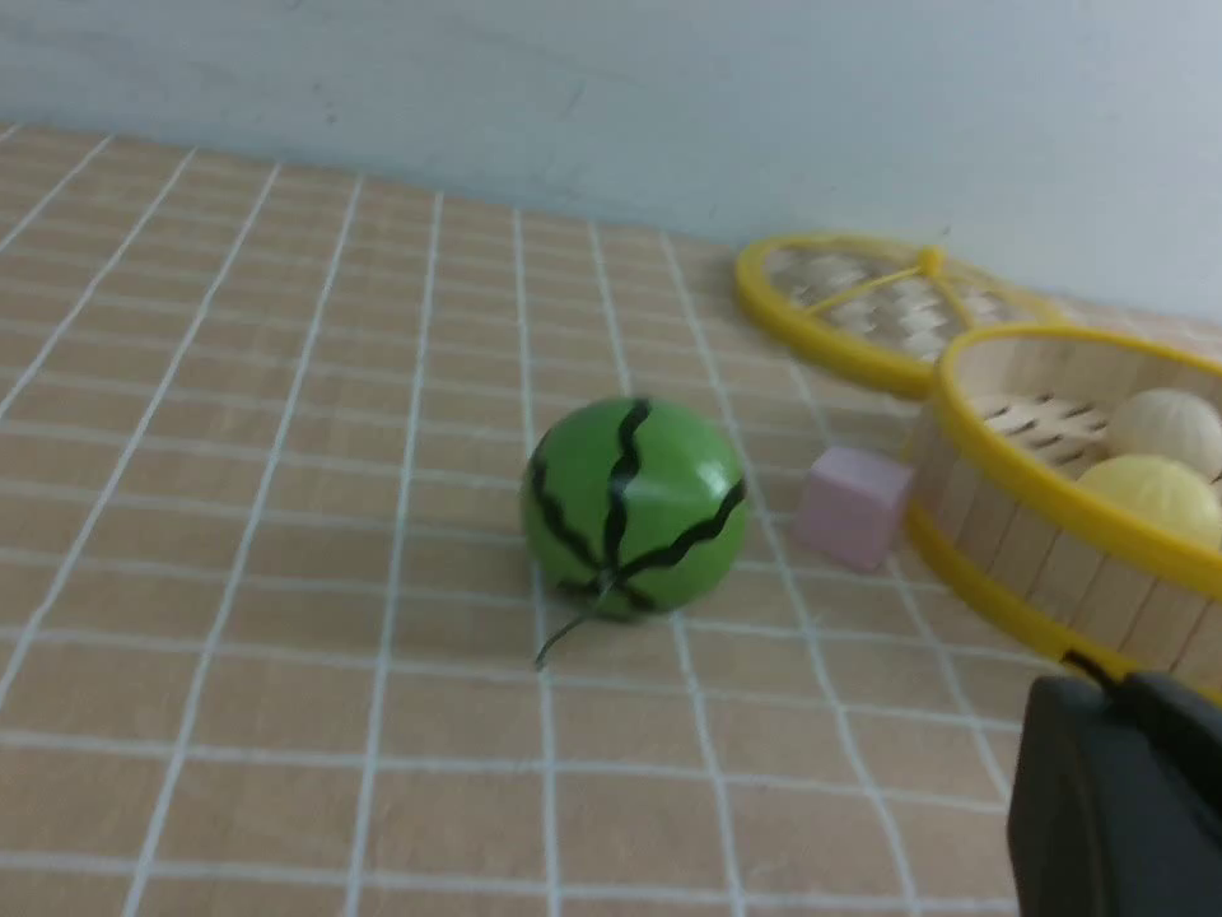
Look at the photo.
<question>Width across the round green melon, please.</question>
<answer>Approx. 7.2 centimeters</answer>
